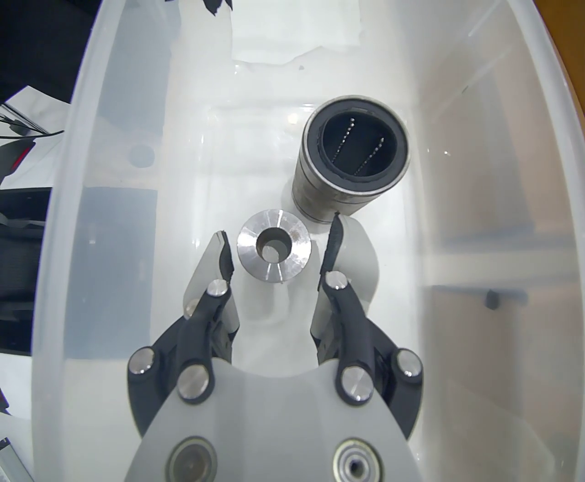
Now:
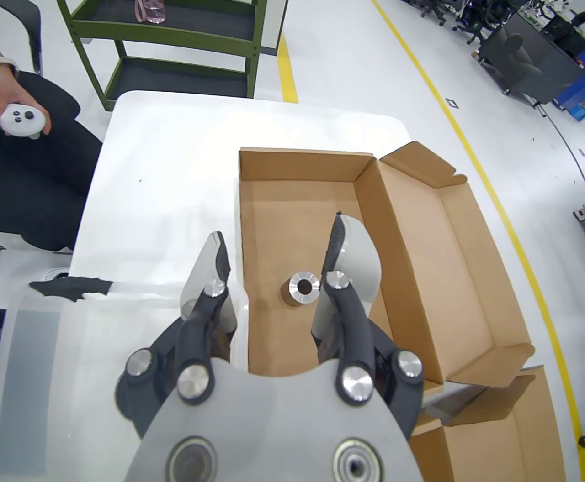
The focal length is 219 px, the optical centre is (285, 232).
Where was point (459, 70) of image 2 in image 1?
out of view
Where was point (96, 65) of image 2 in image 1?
out of view
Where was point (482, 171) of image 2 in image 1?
out of view
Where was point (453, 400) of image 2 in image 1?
out of view
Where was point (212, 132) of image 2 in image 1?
out of view
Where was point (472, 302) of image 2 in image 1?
out of view
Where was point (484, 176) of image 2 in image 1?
out of view
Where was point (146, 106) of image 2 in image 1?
out of view
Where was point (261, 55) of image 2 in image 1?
out of view
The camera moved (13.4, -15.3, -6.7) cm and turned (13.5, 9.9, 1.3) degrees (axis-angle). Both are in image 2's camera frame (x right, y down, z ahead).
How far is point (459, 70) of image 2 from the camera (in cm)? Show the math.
In image 1: out of view, so can't triangulate
Depth by eye ≈ 211.4 cm
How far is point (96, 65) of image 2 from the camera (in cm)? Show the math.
In image 1: out of view, so can't triangulate
Depth by eye ≈ 117.7 cm
